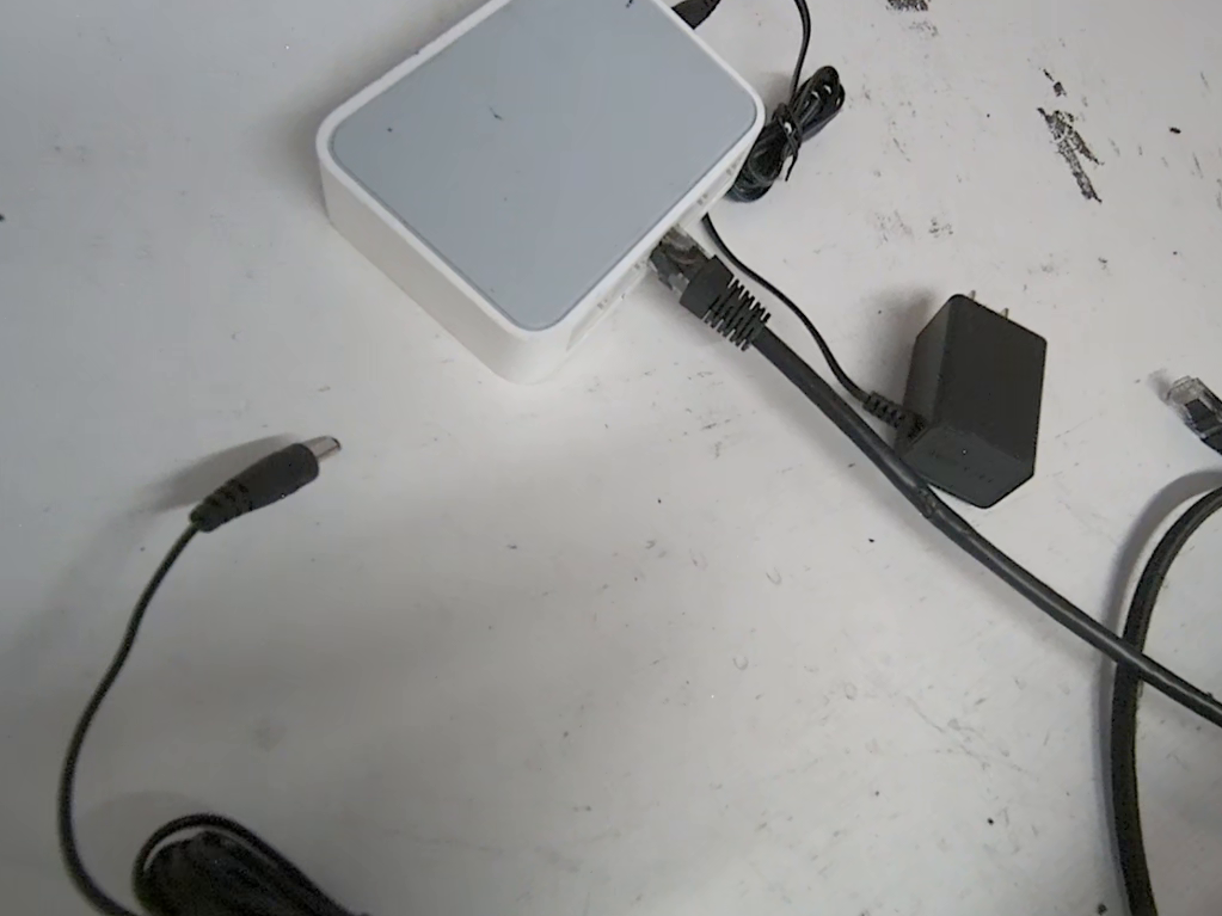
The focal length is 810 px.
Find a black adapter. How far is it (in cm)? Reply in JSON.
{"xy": [977, 357], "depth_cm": 23.7}
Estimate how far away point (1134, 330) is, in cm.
32.2
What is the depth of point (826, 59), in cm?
30.4
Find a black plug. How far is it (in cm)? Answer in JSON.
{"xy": [284, 472], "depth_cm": 16.3}
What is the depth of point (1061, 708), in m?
0.237
